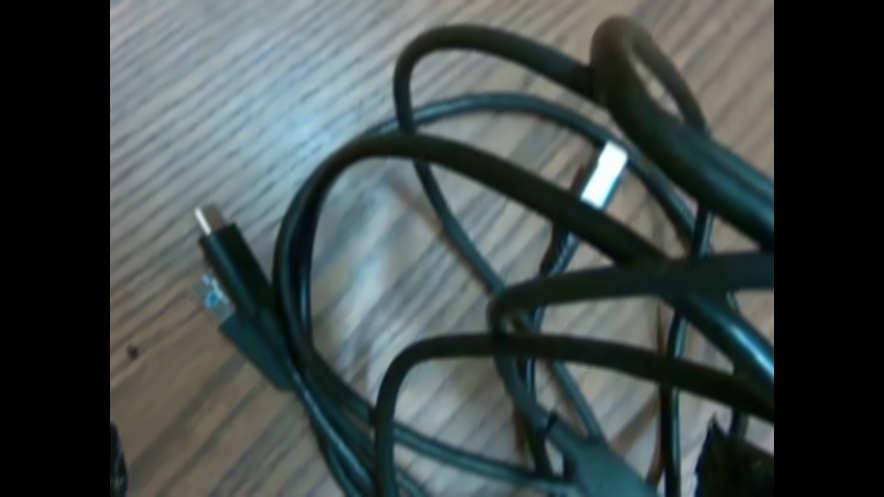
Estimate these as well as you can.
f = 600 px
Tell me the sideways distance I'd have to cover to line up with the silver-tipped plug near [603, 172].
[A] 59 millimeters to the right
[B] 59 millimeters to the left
A
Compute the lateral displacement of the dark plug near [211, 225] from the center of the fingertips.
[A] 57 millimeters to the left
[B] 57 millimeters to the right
A
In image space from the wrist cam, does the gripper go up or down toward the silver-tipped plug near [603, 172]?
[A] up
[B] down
A
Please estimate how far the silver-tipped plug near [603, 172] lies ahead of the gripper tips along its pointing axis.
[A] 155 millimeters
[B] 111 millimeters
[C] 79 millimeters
B
